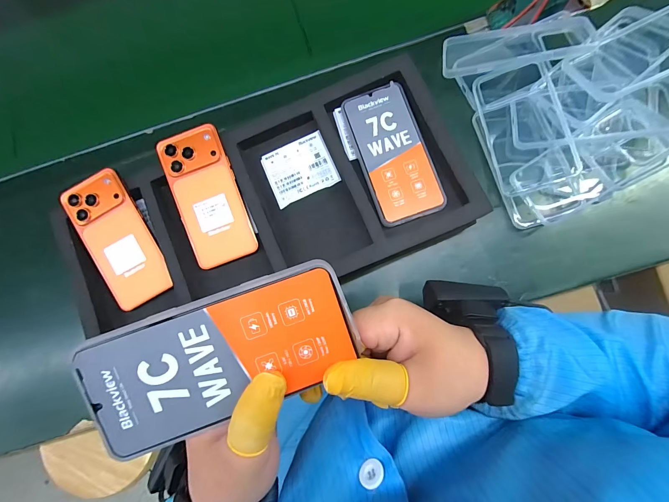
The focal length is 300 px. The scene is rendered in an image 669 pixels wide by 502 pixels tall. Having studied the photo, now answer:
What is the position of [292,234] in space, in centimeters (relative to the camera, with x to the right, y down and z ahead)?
(-5.2, -2.1, 36.5)

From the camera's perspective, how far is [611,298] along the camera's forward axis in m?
0.91

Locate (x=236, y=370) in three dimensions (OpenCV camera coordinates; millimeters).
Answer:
(-62, 75, 190)

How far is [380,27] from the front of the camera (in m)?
0.79

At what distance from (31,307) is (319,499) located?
58.5 centimetres

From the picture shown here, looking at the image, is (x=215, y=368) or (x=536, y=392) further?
(x=536, y=392)

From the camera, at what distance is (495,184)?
0.39m

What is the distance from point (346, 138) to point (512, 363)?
11.72 inches

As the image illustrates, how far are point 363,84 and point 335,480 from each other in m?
0.41

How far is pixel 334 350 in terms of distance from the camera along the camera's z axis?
194 mm

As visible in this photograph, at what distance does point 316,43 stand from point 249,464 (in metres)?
0.92

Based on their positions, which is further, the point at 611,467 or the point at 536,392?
the point at 536,392

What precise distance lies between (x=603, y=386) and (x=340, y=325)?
19.5 centimetres

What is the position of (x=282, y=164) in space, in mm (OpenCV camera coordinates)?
(-66, -110, 383)

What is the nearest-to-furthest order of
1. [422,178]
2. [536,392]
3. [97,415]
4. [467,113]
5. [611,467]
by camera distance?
1. [611,467]
2. [97,415]
3. [536,392]
4. [422,178]
5. [467,113]

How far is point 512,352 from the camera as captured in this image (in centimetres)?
22.1

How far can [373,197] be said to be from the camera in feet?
1.17

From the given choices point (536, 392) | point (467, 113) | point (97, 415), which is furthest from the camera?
point (467, 113)

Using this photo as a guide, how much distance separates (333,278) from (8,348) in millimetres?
589

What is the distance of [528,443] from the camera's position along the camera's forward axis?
192 mm

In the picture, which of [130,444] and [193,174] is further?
[193,174]

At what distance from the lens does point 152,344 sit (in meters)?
0.18

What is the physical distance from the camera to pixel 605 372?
0.22 metres
